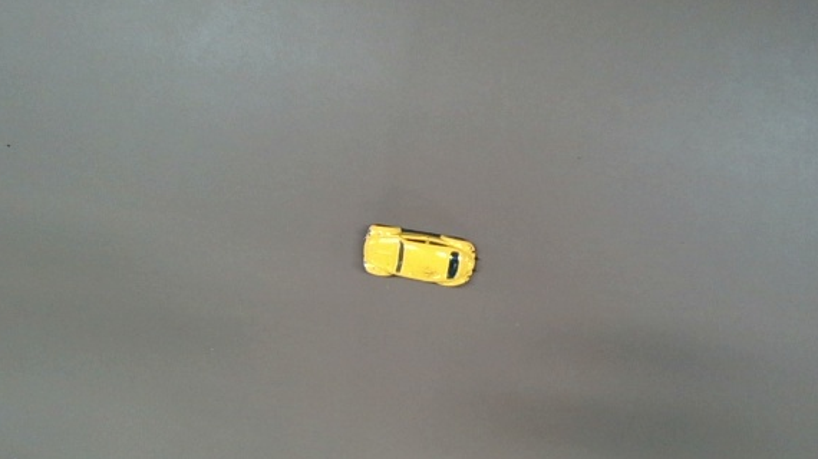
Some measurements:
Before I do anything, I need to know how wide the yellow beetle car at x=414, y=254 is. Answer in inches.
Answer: approximately 1.7 in
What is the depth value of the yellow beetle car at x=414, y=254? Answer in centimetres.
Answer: approximately 50.8 cm
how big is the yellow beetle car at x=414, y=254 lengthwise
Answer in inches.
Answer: approximately 4.1 in
